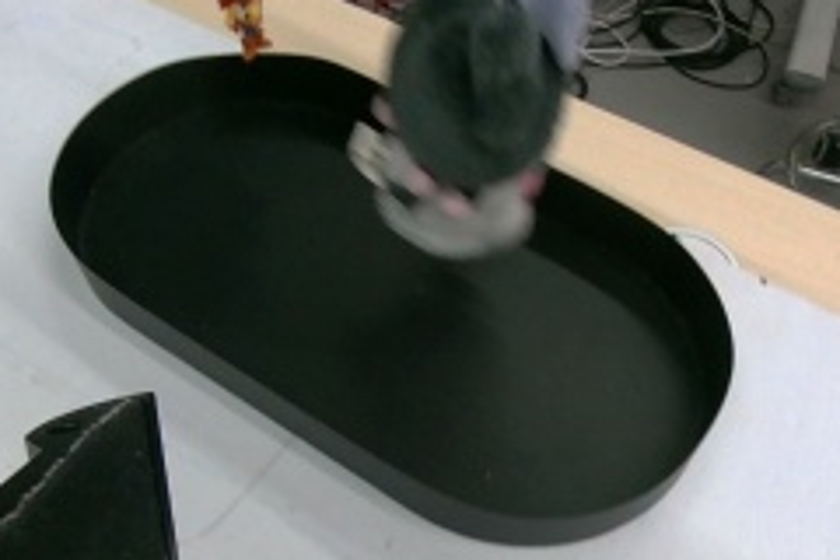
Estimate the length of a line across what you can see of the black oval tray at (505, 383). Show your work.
Actual size ≈ 29.5 cm
Edges: (88, 112), (687, 454)
Size in pixels = √((687 − 88)² + (454 − 112)²) = 690 px
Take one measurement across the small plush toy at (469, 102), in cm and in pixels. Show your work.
Actual size ≈ 5.4 cm
Edges: (388, 79), (553, 127)
Size in pixels = √((553 − 388)² + (127 − 79)²) = 172 px
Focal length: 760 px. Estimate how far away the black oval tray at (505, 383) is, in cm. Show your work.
Depth = focal length × actual size ÷ size in pixels = 760 × 29.5 ÷ 690 = 32.5 cm
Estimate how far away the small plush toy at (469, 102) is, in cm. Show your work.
Depth = focal length × actual size ÷ size in pixels = 760 × 5.4 ÷ 172 = 23.9 cm
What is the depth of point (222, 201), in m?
0.349
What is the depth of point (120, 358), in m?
0.303
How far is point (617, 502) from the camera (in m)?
0.276
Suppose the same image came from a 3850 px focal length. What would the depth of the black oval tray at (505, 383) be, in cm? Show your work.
Depth = focal length × actual size ÷ size in pixels = 3850 × 29.5 ÷ 690 = 164.6 cm
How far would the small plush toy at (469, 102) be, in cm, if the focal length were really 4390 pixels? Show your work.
Depth = focal length × actual size ÷ size in pixels = 4390 × 5.4 ÷ 172 = 137.8 cm
